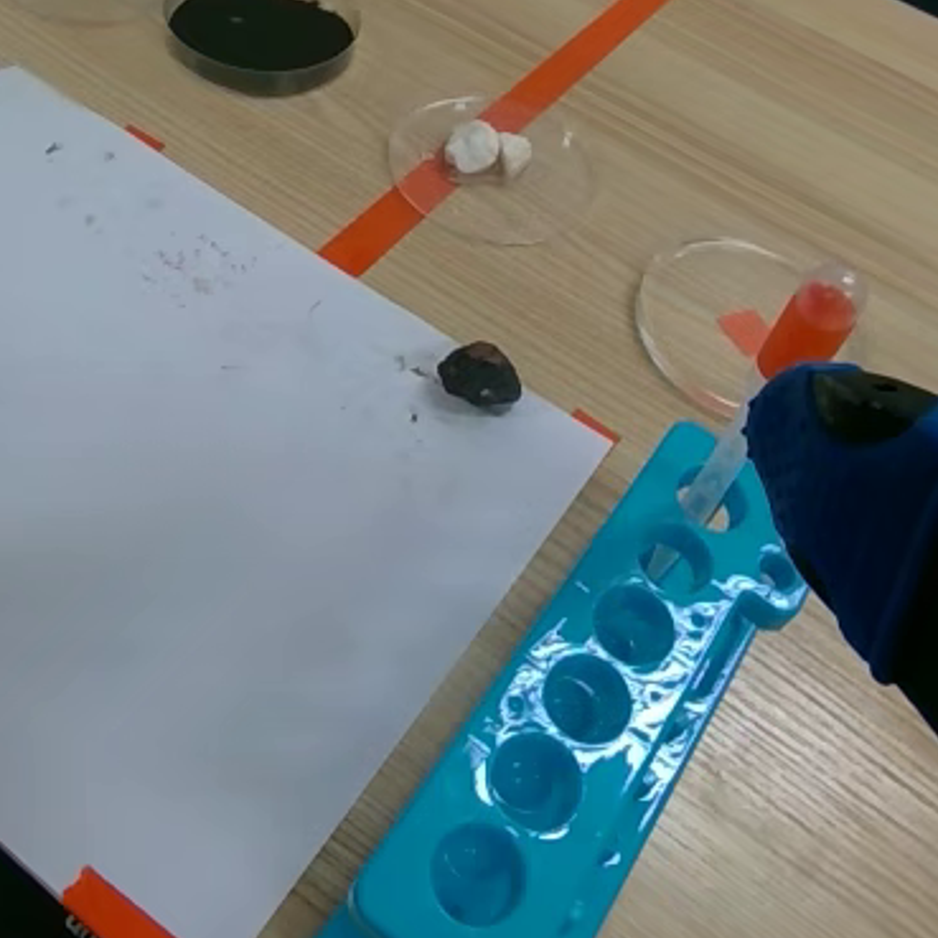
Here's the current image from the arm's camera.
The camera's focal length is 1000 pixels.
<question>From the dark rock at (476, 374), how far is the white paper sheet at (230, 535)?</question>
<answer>9.7 cm</answer>
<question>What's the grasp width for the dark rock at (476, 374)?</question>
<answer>2.1 cm</answer>
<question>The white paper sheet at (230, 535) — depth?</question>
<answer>30.7 cm</answer>
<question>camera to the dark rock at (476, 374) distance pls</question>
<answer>33.8 cm</answer>
